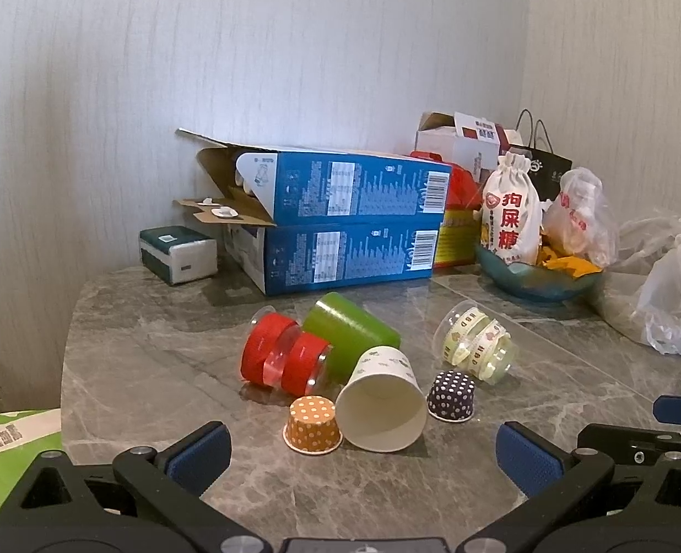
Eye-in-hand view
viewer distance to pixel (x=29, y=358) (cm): 62
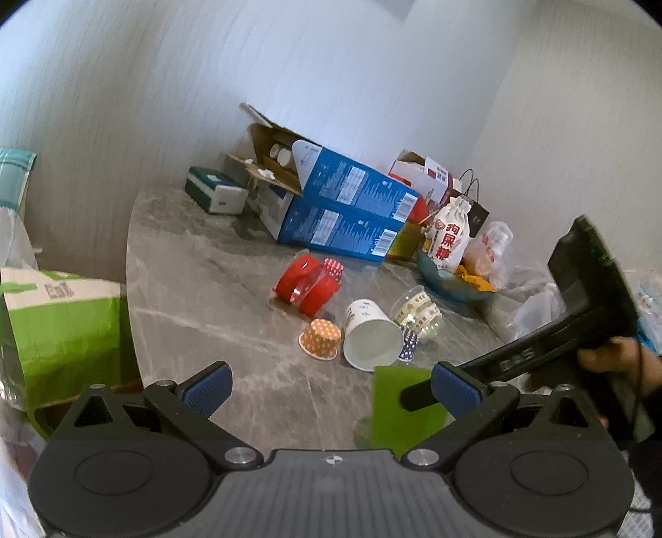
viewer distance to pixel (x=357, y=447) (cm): 26
